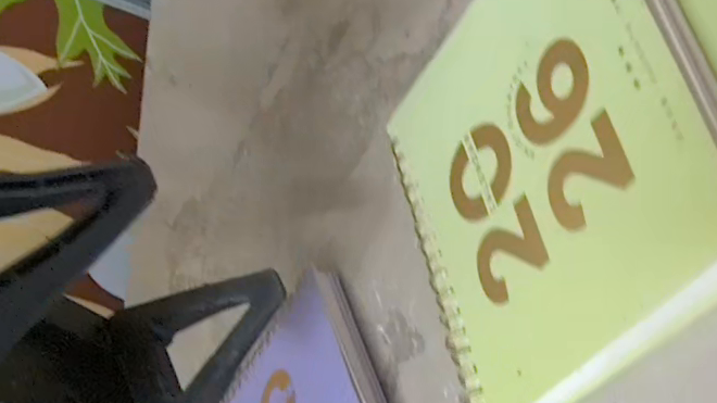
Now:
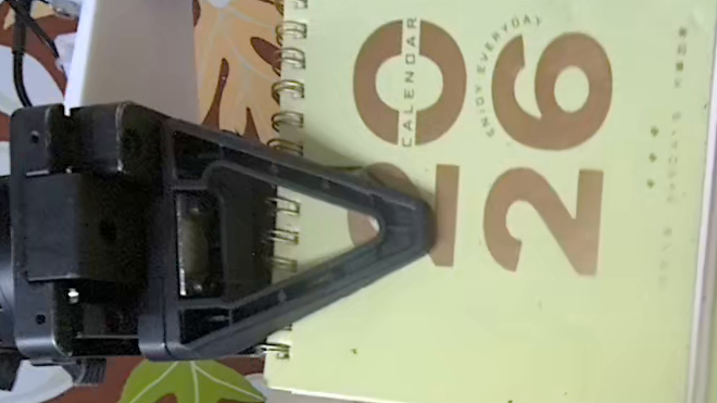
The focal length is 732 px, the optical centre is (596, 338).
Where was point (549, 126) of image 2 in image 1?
moved
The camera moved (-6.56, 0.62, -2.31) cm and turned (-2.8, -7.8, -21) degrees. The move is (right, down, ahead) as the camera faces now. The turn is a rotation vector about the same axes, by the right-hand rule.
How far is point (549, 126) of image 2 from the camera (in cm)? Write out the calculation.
In image 1: it moved, so can't triangulate
Depth by eye ≈ 21.9 cm
